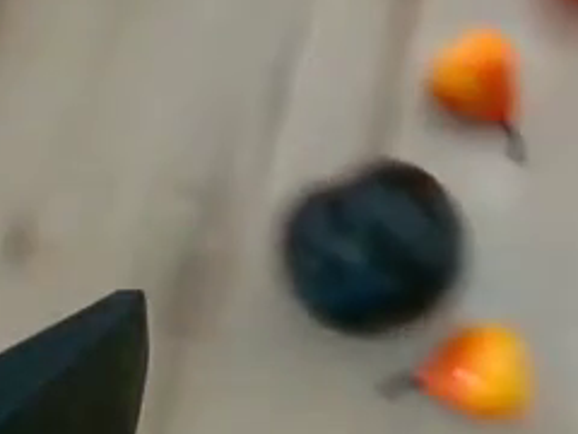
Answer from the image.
- Measure the width of the dark wrinkled ball from the image. Round it. Reply in plain English.
- Looks like 2 in.
